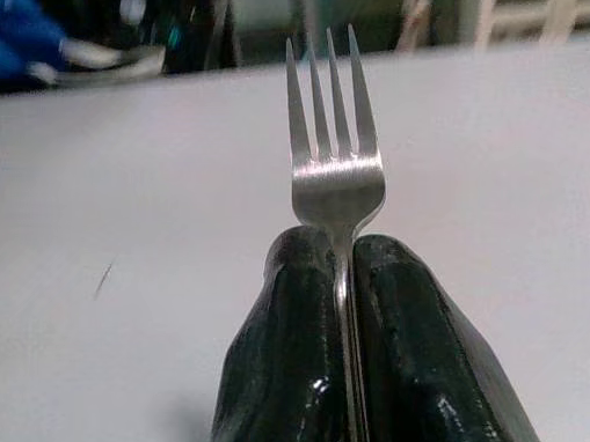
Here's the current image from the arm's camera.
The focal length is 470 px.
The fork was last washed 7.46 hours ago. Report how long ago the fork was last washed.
7.46 hours ago

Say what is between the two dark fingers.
The handle of a metal fork is between the two dark fingers.

What depth would a depth sensor at the camera report for the silver fork at [337, 186]? Measure in cm.
12.0

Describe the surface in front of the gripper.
A plain, whitish flat surface

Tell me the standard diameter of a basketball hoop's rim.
A standard basketball rim is 18 inches (about 46 cm) in diameter.

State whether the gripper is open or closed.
The gripper is closed, or nearly so, with its two fingers pinched together.

